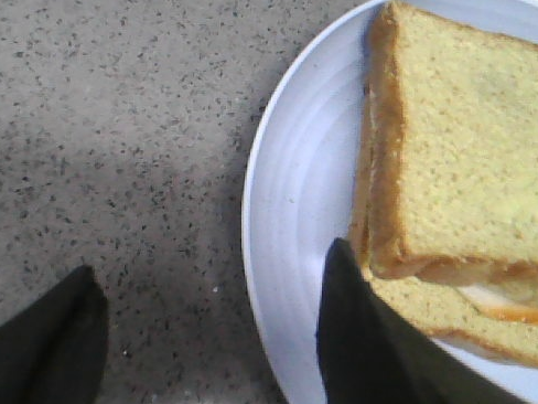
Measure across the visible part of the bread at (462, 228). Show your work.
Physical size ≈ 13.0 cm
Edges: (462, 25), (462, 342)
Size in pixels = 342 - 25 = 317 px
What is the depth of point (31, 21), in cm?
22.9
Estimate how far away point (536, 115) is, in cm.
21.5
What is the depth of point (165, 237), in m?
0.220
